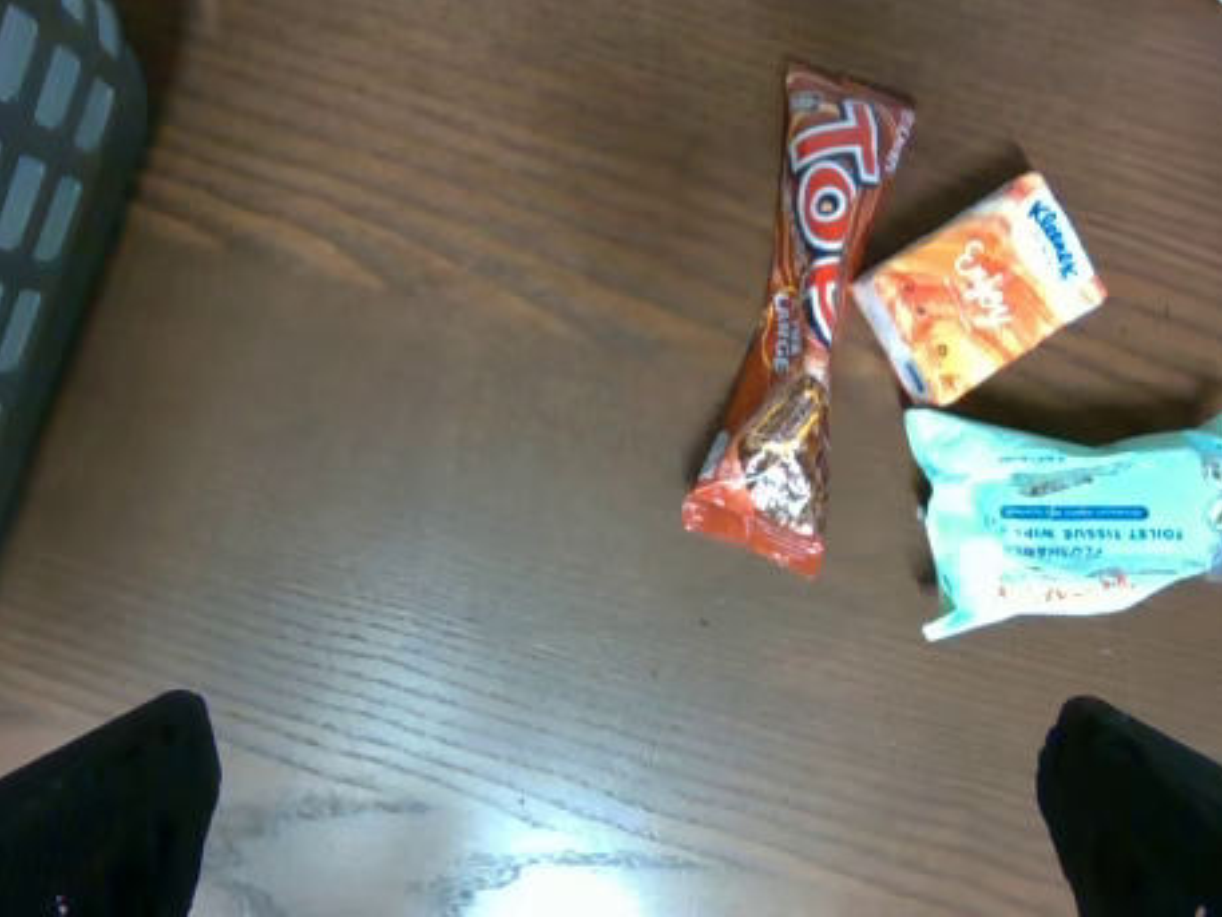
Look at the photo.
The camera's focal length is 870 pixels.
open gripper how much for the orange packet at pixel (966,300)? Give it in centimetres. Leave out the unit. 5.1
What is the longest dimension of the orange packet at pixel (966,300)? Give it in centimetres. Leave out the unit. 7.5
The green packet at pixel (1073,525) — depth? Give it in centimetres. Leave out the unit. 28.8
